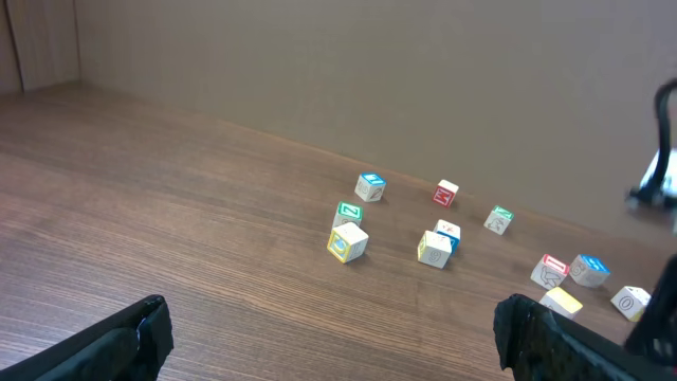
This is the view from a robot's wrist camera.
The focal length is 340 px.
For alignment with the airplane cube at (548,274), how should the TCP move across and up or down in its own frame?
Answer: 10.4 in right / 8.3 in down
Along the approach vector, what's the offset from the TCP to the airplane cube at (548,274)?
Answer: approx. 10.6 in
